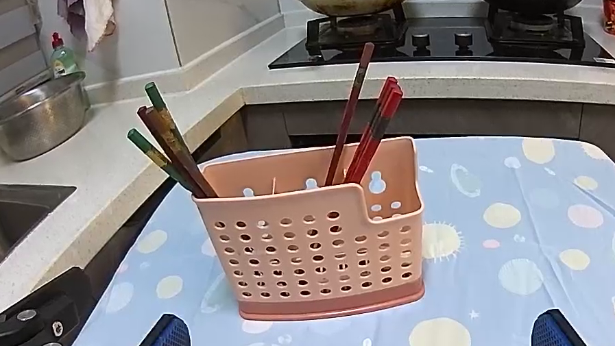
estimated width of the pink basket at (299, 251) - 18.0 cm
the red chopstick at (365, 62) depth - 34.3 cm
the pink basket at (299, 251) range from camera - 35.1 cm
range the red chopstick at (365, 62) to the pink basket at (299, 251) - 16.7 cm
